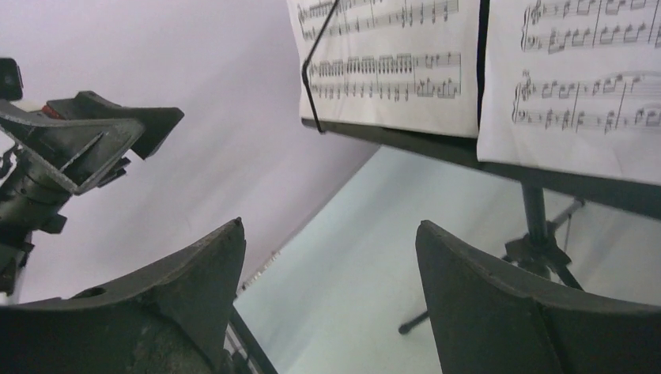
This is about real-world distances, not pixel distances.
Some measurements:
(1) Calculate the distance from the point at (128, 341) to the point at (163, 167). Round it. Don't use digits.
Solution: seventy-nine centimetres
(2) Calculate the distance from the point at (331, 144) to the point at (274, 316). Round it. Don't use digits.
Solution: fifty centimetres
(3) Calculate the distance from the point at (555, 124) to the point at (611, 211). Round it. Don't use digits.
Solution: fifty-eight centimetres
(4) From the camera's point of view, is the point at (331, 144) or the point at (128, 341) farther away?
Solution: the point at (331, 144)
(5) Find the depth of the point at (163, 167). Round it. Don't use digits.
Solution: seventy-seven centimetres
